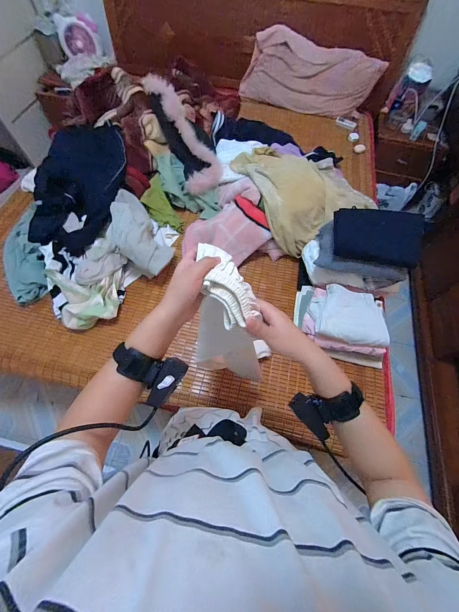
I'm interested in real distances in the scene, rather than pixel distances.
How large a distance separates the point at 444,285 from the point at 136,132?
175.2cm

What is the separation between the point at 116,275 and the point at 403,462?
3.286 ft

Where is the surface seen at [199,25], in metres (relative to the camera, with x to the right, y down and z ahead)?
(-0.181, -1.709, 1.562)

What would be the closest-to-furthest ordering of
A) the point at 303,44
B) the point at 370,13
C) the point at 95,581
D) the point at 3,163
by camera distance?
the point at 95,581, the point at 370,13, the point at 303,44, the point at 3,163

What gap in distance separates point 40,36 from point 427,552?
3.000 metres

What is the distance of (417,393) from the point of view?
4.544 ft

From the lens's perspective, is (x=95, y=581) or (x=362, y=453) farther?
(x=362, y=453)

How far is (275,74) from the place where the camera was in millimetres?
1595

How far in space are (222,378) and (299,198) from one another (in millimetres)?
769

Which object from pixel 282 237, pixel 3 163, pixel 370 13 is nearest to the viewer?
pixel 282 237

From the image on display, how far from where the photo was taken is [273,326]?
0.381 metres

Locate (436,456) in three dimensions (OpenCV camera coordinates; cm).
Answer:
(96.8, 70.2, 119.8)

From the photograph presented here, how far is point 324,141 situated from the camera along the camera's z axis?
5.230ft

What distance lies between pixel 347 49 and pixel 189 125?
110.9 centimetres

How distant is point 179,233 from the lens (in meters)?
1.182

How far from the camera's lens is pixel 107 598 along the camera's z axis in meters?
0.149

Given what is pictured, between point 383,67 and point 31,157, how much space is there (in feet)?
8.309

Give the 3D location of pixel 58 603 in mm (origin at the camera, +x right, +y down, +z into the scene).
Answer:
(-93, 162, 139)

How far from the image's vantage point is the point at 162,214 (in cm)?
116.4

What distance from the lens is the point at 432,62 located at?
5.296ft

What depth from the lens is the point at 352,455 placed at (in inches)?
14.85

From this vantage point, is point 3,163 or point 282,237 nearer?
point 282,237

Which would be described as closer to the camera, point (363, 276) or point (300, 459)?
point (300, 459)
